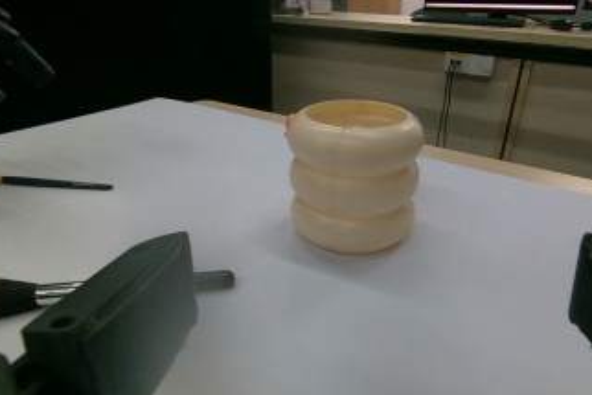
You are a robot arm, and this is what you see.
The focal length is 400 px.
Estimate the camera's range to the black handle.
243 millimeters.
what depth is the cream ribbed holder at
273 millimeters.
What does the cream ribbed holder measure across?
97 millimeters.
Straight-line distance, the black handle at (22, 296) to the cream ribbed holder at (357, 175)?
222 millimeters.
